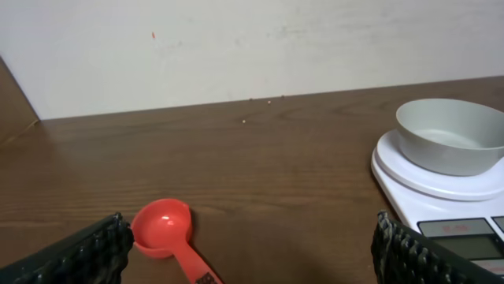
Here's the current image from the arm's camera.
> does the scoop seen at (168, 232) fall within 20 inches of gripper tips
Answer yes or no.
Yes.
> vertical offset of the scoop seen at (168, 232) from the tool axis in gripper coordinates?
Down: 5.8 inches.
